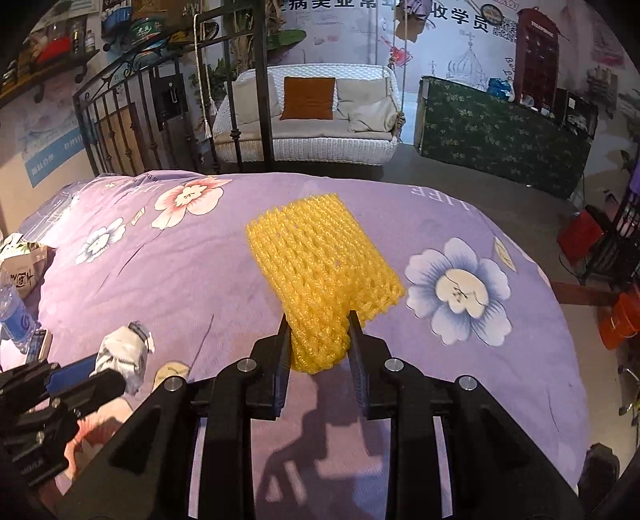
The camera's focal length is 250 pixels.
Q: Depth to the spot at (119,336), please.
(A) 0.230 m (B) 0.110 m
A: B
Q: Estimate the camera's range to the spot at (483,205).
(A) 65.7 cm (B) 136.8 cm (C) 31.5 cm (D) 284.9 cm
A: B
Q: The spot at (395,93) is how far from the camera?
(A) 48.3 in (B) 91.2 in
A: A
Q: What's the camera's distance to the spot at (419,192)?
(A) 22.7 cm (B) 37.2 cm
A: B
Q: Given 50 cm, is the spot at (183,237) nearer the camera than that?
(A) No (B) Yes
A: B
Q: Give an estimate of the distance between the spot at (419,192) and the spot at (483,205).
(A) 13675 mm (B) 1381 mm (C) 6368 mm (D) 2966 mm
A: B
